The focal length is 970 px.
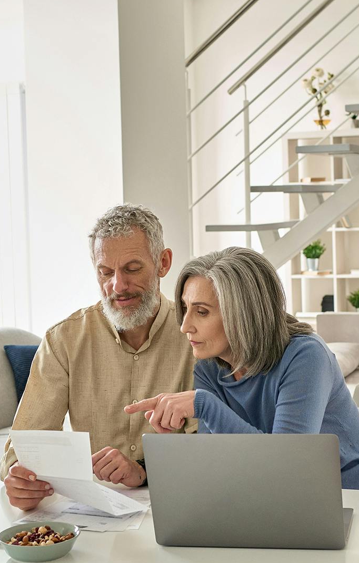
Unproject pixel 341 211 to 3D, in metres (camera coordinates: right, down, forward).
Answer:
(0.85, -0.36, 5.05)

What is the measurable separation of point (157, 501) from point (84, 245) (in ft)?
9.30

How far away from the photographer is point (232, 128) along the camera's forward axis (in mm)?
7769

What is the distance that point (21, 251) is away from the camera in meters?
5.36

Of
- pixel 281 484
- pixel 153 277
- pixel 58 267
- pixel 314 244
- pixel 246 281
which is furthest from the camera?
pixel 314 244

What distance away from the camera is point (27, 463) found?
67.7 inches

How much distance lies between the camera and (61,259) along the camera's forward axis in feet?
14.5

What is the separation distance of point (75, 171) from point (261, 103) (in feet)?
12.0

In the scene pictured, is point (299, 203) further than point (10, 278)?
Yes

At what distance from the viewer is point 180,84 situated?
4.73 m

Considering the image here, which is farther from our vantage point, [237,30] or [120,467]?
[237,30]

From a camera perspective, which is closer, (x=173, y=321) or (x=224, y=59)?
(x=173, y=321)

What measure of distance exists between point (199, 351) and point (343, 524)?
1.83 feet

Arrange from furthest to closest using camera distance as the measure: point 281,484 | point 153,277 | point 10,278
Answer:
point 10,278, point 153,277, point 281,484

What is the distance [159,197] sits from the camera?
4.55 m

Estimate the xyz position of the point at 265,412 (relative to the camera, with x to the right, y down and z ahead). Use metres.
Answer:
(0.18, 0.27, 2.02)

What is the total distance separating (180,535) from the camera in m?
1.61

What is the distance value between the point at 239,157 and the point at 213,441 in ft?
20.9

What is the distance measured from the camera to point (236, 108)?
7.91m

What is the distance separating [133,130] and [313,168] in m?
3.30

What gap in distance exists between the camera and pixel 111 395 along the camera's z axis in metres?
2.30

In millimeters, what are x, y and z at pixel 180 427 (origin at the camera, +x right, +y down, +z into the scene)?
(2, 265, 1797)

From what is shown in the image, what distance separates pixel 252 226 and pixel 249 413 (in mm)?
2959
